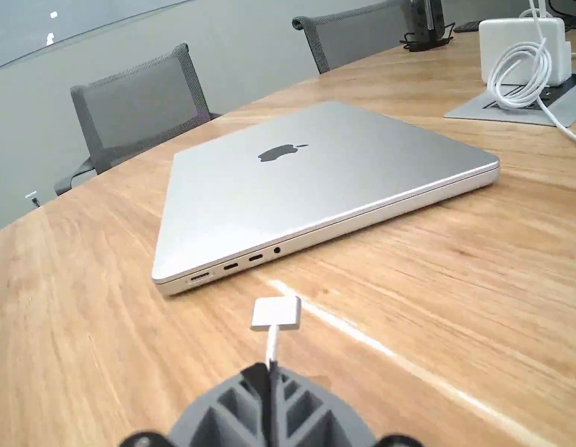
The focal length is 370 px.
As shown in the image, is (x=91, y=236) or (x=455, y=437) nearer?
(x=455, y=437)

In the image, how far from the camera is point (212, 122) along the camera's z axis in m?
0.716

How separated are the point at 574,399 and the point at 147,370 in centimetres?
17.0

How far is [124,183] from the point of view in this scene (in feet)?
1.635

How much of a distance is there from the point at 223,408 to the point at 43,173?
2394mm

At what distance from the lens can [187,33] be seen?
92.10 inches

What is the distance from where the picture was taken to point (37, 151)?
195.0 centimetres

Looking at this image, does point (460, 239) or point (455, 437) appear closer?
point (455, 437)

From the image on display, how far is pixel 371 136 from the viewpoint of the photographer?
31.5 cm

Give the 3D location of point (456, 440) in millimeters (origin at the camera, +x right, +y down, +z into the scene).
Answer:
(52, 65, 99)

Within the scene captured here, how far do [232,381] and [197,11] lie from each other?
2720 millimetres

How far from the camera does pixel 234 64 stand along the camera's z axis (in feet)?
8.396

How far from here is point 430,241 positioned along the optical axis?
0.631 ft

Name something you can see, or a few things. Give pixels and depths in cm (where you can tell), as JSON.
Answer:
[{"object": "charging cable", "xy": [273, 346]}, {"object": "MacBook", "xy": [314, 188], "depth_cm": 25.2}]

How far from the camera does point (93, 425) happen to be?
0.447 feet

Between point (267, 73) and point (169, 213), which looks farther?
point (267, 73)

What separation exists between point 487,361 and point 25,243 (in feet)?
1.560

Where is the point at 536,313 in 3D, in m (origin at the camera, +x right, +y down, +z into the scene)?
(0.098, 0.033, 0.132)
